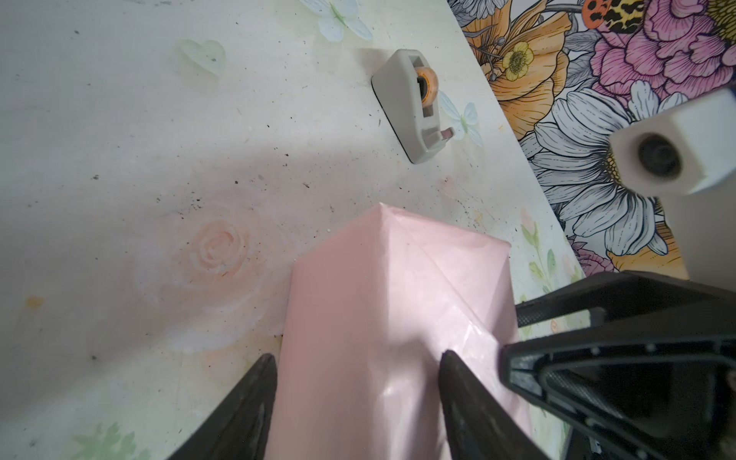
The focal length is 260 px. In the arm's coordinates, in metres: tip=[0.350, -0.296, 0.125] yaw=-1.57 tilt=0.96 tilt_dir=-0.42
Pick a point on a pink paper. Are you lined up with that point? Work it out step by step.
Pink paper: pixel (402, 289)
Spot straight below the gripper: (356, 371)
Gap right in the image ~ 0.011 m
Gap up in the image ~ 0.026 m
Image right, in the arm's axes = (cos(yaw), sin(yaw)) = (cos(-1.57), sin(-1.57)) = (0.001, -1.000)
Image up, in the arm's axes = (-sin(yaw), cos(yaw)) = (1.000, 0.001)
Move = gap right * image right + gap up * image up = 0.011 * (0.001, -1.000) + 0.026 * (1.000, 0.001) = (0.026, -0.011) m
New position = tip + move = (0.350, -0.296) + (0.026, -0.011) = (0.376, -0.307) m
Distance to move = sqrt(0.026**2 + (-0.011)**2) = 0.028 m
Lined up (within 0.02 m)? 0.028 >= 0.02, so no
